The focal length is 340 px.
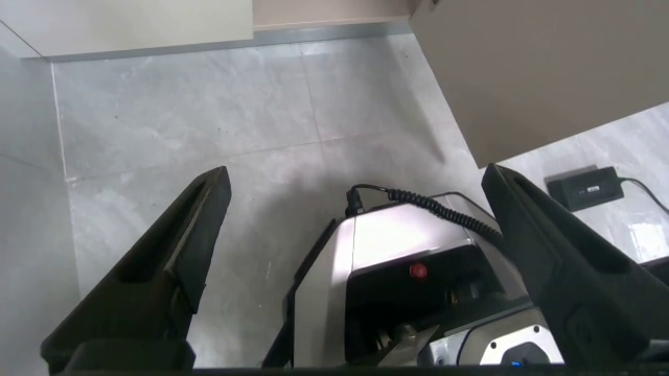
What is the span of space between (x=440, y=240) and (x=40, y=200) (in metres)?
0.756

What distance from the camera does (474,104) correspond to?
760mm

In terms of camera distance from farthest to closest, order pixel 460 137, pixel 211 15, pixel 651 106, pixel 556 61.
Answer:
pixel 460 137 → pixel 211 15 → pixel 556 61 → pixel 651 106

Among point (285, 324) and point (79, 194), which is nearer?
point (285, 324)

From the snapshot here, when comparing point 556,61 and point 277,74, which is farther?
point 277,74

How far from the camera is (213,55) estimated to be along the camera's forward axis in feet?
2.801

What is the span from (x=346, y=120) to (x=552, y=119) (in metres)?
0.467

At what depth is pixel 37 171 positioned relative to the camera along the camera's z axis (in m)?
0.653

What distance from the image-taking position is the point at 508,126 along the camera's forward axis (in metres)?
0.688

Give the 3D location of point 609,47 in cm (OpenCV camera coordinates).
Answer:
(39.8, -20.6, 47.6)

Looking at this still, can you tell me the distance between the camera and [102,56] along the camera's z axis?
0.791 metres

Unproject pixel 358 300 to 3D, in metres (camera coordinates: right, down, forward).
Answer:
(0.047, 0.186, 0.585)

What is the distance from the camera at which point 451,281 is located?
1.997 ft

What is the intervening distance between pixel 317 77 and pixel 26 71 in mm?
617

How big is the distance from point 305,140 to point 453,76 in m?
0.384

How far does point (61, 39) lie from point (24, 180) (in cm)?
26.5

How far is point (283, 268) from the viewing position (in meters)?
0.803

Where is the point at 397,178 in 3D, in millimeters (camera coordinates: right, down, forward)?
(176, -38, 896)

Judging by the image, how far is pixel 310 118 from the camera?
0.878 metres

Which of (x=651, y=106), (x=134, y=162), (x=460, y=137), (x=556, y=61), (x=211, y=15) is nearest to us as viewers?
(x=651, y=106)

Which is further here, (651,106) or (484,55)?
(484,55)

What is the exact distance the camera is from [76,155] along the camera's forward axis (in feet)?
2.495

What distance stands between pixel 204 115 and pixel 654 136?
1.379m
